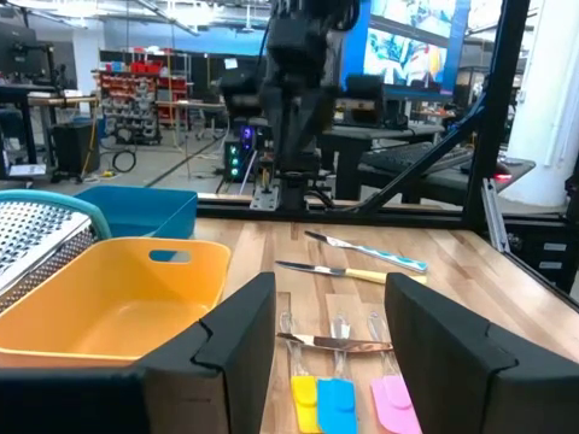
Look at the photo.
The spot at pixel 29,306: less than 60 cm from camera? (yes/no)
yes
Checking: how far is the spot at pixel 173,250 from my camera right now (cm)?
43 cm
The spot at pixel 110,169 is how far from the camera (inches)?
133 in
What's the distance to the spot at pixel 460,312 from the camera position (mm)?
78 mm
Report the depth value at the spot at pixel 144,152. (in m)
3.79 m
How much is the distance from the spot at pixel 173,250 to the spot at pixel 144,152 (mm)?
3659 mm
